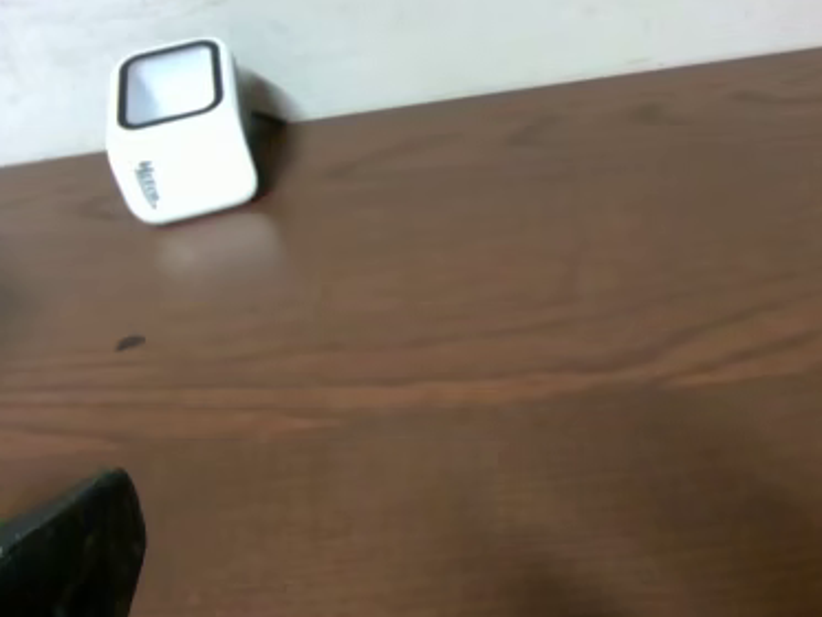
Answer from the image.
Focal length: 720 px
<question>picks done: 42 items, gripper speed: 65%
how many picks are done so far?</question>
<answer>42 items have been picked so far.</answer>
<question>Tell me the distance from the camera to the scanner near (188,128).</question>
<answer>From where the picture was taken, the scanner near (188,128) is about 460 mm away.</answer>
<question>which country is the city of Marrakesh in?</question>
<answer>Morocco</answer>
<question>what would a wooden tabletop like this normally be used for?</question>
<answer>Putting things on or working at</answer>
<question>Teleop here, how wide is the scanner near (188,128) so I can set the jaws?</question>
<answer>Width-wise, the scanner near (188,128) comes in at 90 mm.</answer>
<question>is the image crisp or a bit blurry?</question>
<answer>A bit blurry</answer>
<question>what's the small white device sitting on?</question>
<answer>A brown wood-grain surface</answer>
